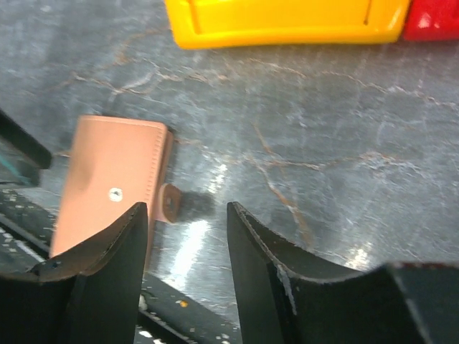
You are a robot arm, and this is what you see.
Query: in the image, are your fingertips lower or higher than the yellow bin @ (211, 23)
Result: Lower
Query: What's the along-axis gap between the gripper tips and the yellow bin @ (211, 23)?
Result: 0.095 m
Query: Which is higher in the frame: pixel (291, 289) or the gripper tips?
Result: The gripper tips
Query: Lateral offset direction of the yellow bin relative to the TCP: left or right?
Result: Right
